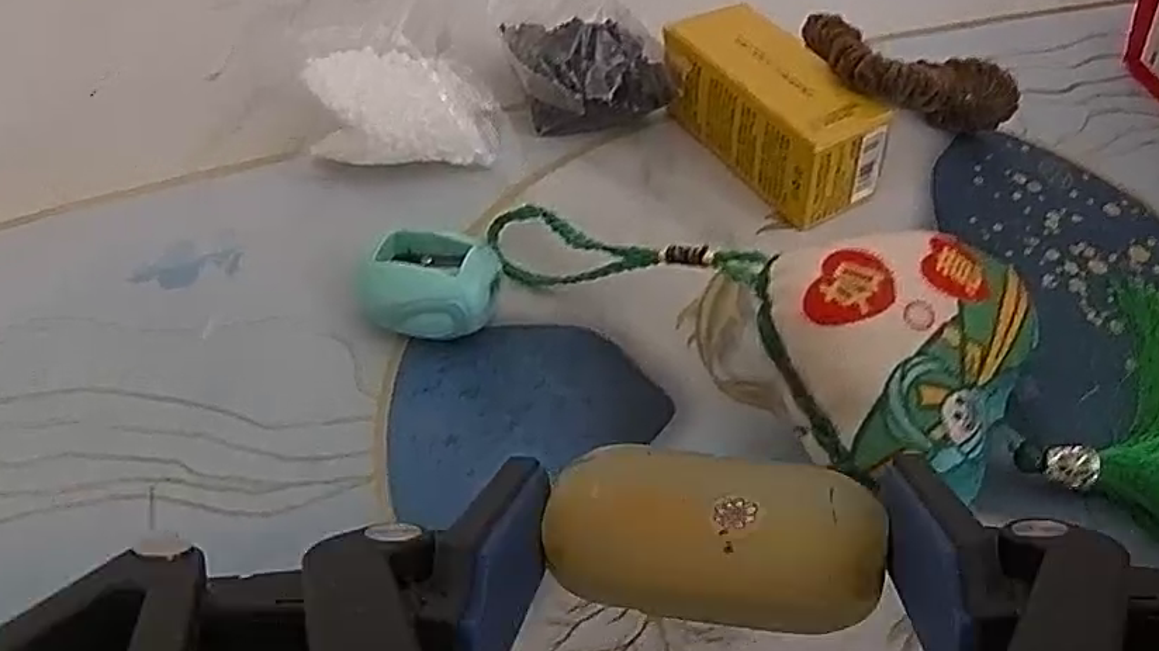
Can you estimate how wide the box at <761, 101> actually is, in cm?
4.1
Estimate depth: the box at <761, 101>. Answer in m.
0.295
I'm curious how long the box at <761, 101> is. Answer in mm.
78
